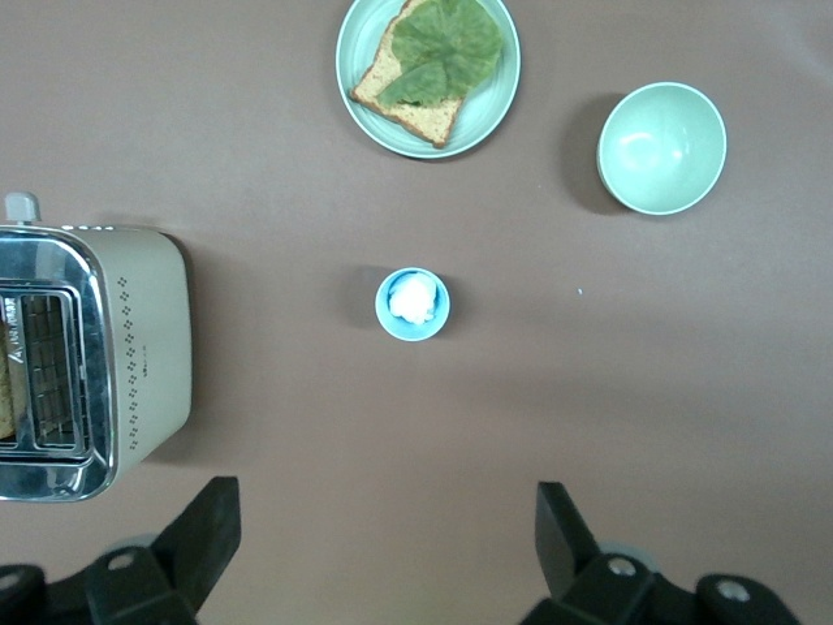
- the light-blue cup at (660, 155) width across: 13.4 cm.
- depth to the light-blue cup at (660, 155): 56.9 cm.
